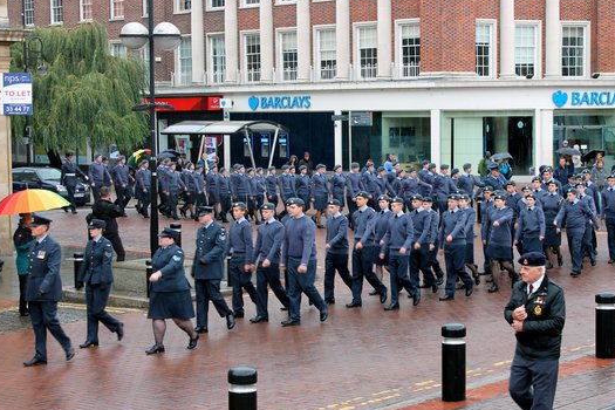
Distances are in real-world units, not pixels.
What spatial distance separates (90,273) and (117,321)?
0.91 meters

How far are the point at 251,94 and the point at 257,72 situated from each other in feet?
3.75

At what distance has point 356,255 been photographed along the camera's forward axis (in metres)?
18.6

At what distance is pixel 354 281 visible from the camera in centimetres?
1888

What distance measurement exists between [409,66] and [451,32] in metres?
2.70

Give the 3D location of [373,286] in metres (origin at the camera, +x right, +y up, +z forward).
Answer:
(1.13, -1.40, 19.26)

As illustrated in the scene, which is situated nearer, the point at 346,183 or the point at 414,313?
the point at 414,313

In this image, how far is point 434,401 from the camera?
12081 mm

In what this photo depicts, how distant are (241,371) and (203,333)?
279 inches

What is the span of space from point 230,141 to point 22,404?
43.5 metres

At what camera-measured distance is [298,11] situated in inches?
2057

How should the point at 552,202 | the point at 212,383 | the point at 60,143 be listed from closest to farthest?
the point at 212,383 → the point at 552,202 → the point at 60,143

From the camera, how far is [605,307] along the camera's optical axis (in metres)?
13.7

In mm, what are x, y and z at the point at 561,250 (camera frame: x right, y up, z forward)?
(5855, -1039, 25743)

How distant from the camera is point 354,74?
50749mm

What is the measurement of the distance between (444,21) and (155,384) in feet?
119

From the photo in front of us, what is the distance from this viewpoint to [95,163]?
111 feet

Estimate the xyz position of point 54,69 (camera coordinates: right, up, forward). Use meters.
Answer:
(-10.54, 5.64, 46.81)

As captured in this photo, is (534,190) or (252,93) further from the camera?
(252,93)

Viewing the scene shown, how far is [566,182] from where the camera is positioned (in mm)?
35274

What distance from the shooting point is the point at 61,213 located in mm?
36980

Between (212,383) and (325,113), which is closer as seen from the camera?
(212,383)

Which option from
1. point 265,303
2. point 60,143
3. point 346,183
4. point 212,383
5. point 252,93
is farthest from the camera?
point 252,93
